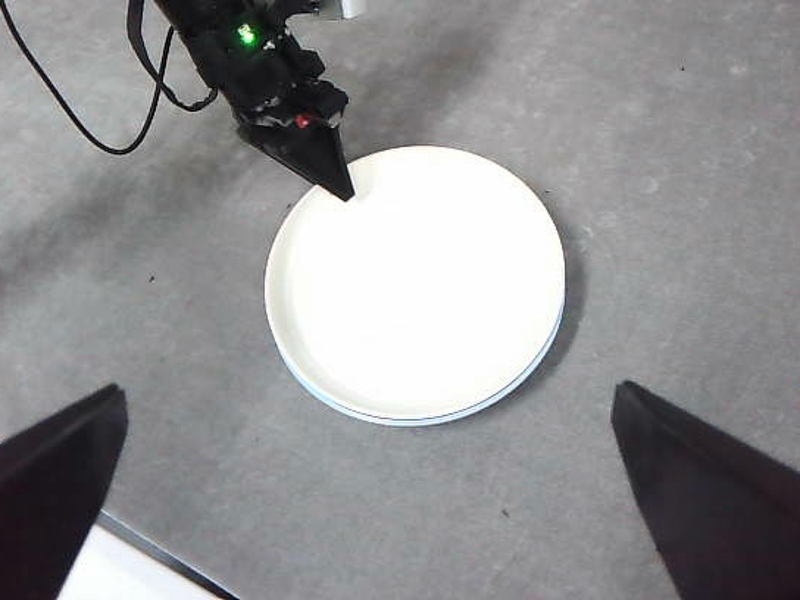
[request] lateral delta fingertips to the white plate at 418,286
Tell me briefly.
[reply] 3.5 centimeters right, roughly.
[request] Robot self-check: advance 50 centimeters in gripper direction; still short of the white plate at 418,286? Reply YES or NO.
[reply] NO
